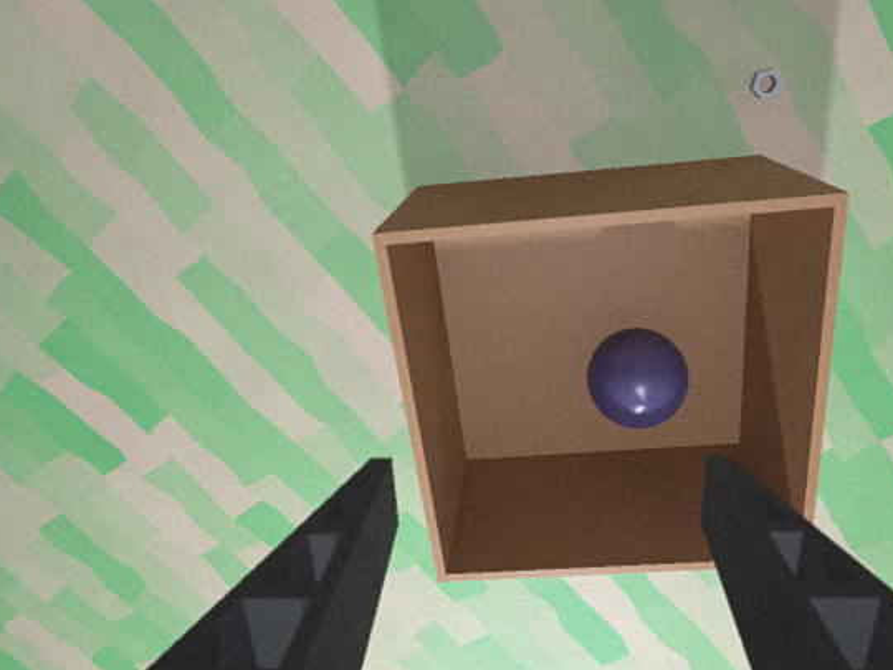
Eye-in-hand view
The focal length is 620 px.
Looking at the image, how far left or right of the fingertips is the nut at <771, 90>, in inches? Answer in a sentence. The horizontal offset in the image from the tool tip to the nut at <771, 90> is 3.5 inches to the right.
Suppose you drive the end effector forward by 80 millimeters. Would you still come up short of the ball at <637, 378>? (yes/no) Yes.
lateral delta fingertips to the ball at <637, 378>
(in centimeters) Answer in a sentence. I need to move sideways to line up with the ball at <637, 378>, and the move is 3.9 centimeters to the right.
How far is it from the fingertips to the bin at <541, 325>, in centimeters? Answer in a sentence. The distance separating the bin at <541, 325> from the fingertips is 16.8 centimeters.
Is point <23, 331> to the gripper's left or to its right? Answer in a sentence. Compared with the jaws, point <23, 331> is off to the left.
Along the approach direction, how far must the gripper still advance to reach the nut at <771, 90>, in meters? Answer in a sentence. The gripper's remaining advance to be level with the nut at <771, 90> is 0.159 meters.
